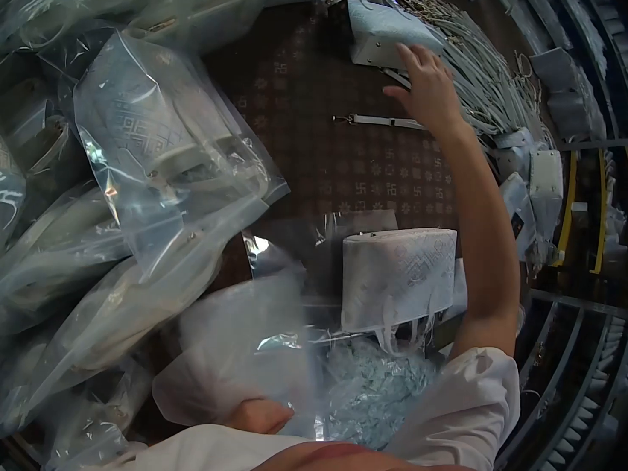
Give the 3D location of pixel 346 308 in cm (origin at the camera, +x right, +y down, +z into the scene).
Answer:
(4.9, 10.5, 36.8)

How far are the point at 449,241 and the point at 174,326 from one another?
0.430 m

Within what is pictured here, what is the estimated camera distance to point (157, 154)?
0.160 m

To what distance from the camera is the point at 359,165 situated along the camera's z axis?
42.5 centimetres

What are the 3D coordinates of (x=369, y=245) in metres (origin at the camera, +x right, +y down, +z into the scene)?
(0.073, 0.013, 0.339)

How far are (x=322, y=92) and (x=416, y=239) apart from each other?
0.279m

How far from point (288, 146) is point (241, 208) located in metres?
0.230

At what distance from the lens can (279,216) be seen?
0.379 m

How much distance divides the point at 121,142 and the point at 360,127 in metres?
0.370

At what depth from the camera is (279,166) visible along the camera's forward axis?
38.1 cm

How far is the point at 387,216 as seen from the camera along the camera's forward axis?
441 millimetres

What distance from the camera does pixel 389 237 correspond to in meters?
0.348

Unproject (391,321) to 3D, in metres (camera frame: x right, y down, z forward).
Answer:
(0.118, 0.128, 0.365)

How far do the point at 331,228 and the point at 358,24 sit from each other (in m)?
0.352

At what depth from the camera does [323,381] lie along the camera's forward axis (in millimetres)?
395

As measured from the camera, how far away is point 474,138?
25.4 centimetres

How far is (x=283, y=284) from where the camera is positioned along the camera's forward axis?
344mm
